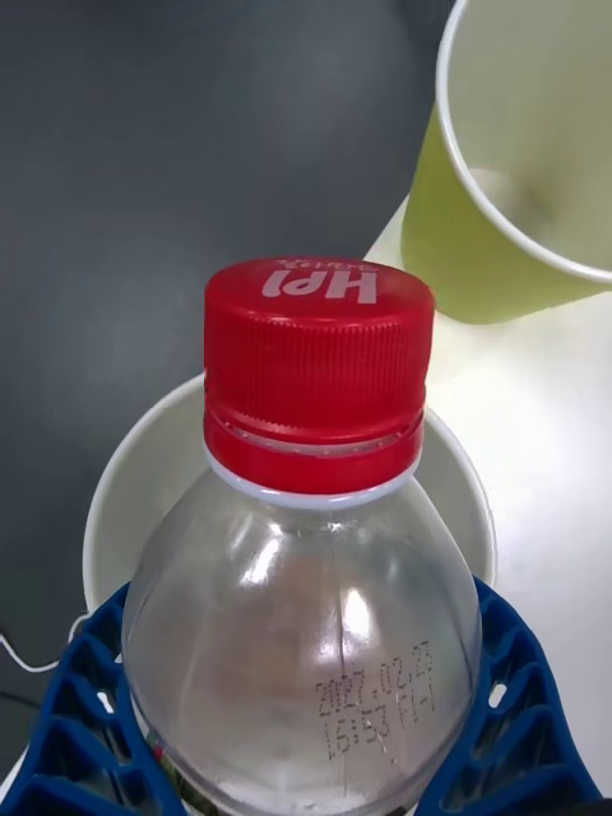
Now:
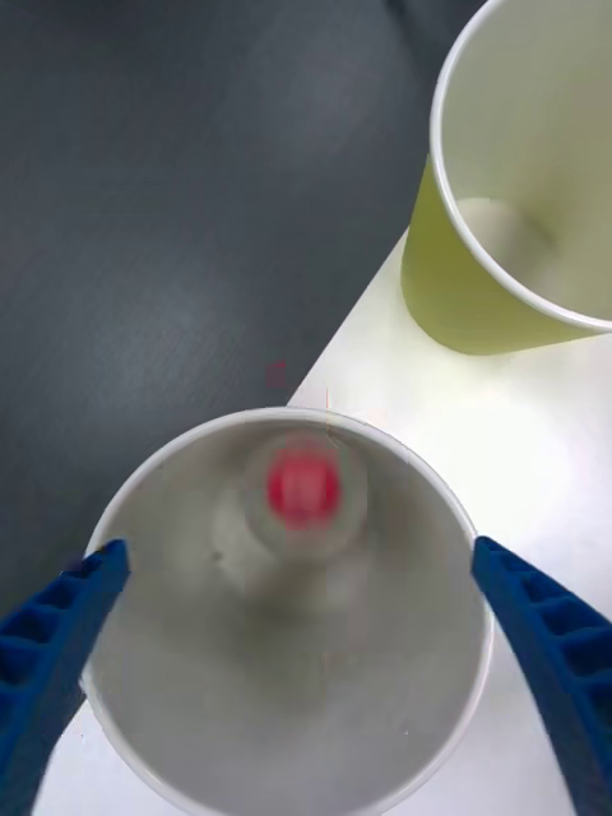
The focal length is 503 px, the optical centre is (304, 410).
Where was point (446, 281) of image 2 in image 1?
[450, 241]
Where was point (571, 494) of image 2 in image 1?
[569, 463]
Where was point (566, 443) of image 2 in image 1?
[564, 413]
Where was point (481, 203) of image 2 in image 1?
[479, 173]
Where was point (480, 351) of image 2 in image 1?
[479, 320]
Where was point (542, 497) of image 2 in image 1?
[540, 467]
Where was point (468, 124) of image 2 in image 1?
[470, 85]
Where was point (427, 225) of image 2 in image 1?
[431, 183]
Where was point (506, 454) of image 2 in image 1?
[505, 424]
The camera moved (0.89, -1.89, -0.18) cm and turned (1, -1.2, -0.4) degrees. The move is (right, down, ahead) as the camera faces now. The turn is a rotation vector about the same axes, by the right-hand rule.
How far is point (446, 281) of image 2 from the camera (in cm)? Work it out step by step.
Same point in image 1: (450, 241)
Lens distortion: small
With the camera's turn undone = (450, 241) rotated by (-1, 1.2, 0.4) degrees = (462, 251)
Parallax in y = 251 - 281 = -30 px
Pixels from centre = 251 - 410 = -159 px
Depth = (focal length · move down - pixels from centre · move ahead) / parallax = (503 · (-1.89) - (-159) · (-0.18)) / (-30) = (-950.67 - 28.62) / (-30) = -979.29 / (-30) = 32.6 cm
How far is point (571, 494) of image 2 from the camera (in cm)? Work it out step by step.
Same point in image 1: (569, 463)
Lens distortion: small
With the camera's turn undone = (569, 463) rotated by (-1, 1.2, 0.4) degrees = (583, 474)
Parallax in y = 474 - 494 = -20 px
Pixels from centre = 474 - 410 = 64 px
Depth = (focal length · move down - pixels from centre · move ahead) / parallax = (503 · (-1.89) - 64 · (-0.18)) / (-20) = (-950.67 - (-11.52)) / (-20) = -939.15 / (-20) = 47.0 cm
